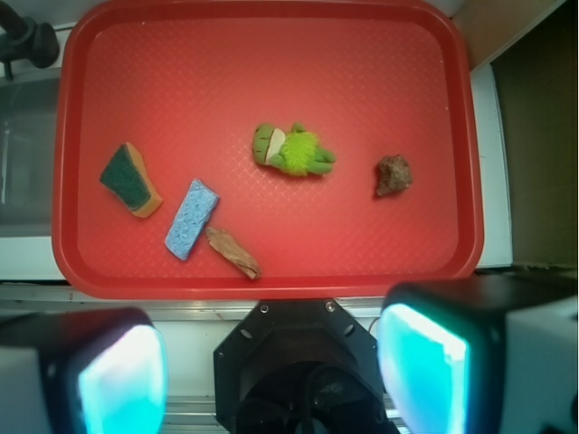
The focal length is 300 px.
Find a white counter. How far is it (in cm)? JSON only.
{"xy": [493, 163], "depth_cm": 29.9}
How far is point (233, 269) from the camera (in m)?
0.278
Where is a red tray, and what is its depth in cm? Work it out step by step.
Position in the image: (272, 54)
Edges: (56, 150), (477, 150)
Apparent size = 477 - 56 = 421 px
Real size ~ 40.7 cm
Depth = focal length * real size / apparent size = 300 * 40.7 / 421 = 29.0 cm
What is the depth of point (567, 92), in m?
0.220
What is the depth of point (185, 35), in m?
0.294
